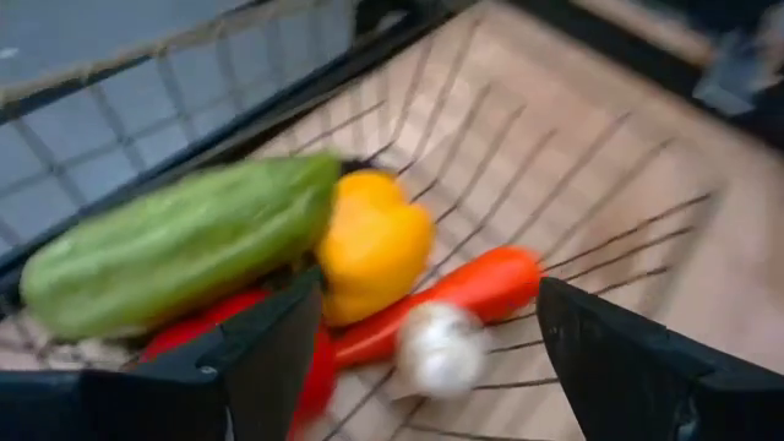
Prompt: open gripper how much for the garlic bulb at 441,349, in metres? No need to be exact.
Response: ~0.05 m

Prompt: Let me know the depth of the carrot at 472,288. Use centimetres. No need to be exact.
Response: ~24 cm

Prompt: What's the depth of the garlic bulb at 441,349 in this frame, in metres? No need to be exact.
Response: ~0.20 m

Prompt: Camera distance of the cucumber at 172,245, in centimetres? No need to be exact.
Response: ~15 cm

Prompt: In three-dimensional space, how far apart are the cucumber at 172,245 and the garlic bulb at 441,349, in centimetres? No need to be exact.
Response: ~13 cm

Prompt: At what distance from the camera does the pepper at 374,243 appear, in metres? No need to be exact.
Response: ~0.21 m

